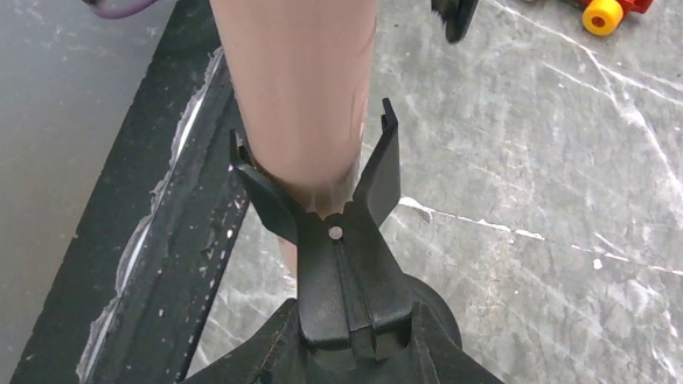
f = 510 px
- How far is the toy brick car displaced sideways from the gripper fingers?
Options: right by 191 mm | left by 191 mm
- right by 191 mm
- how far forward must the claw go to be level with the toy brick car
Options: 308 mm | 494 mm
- 308 mm
